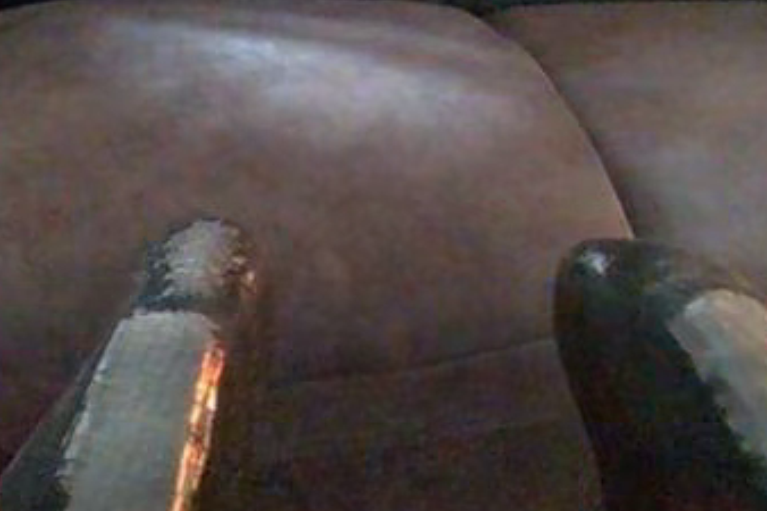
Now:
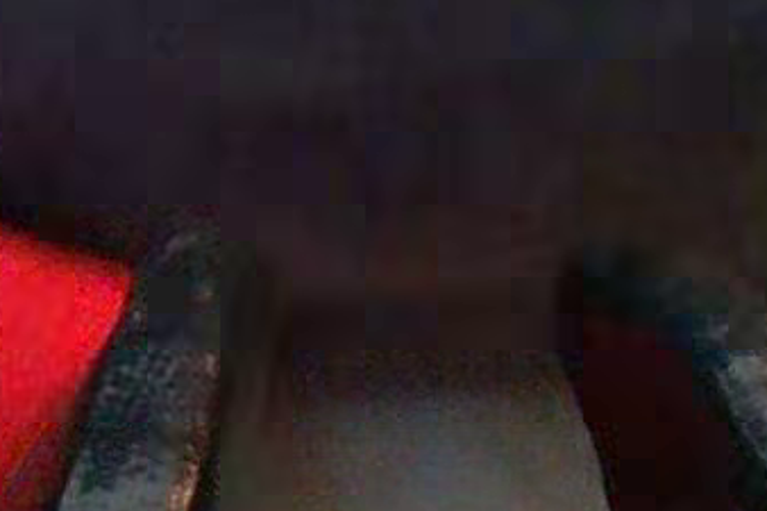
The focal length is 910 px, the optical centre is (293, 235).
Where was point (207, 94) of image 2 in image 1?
hidden
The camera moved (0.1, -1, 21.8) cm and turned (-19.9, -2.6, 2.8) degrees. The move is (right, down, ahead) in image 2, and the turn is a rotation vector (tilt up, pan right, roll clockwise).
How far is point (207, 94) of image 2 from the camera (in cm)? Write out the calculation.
Same point in image 1: hidden, so can't triangulate
Depth by eye ≈ 27.8 cm
